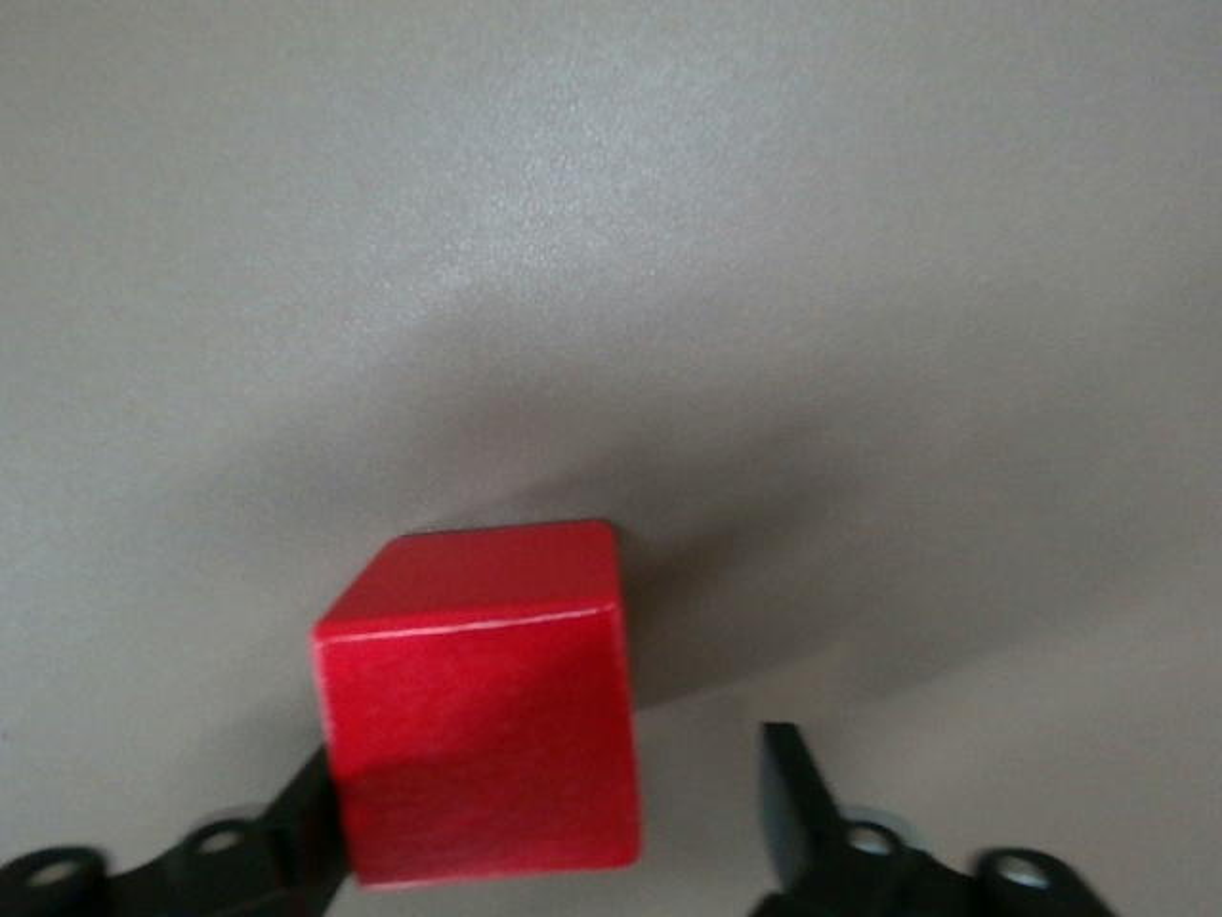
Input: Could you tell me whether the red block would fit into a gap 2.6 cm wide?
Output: no
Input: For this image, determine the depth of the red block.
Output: The red block lies at roughly 11.7 cm from the camera.
